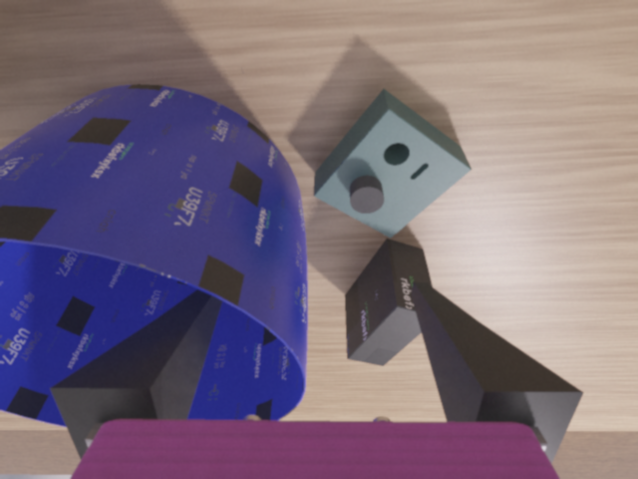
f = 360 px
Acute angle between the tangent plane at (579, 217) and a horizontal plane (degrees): 0
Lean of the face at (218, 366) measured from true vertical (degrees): 3
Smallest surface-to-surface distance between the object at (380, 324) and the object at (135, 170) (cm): 6.6
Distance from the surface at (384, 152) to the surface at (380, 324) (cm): 13.3
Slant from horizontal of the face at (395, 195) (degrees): 0
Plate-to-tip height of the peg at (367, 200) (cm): 1.3
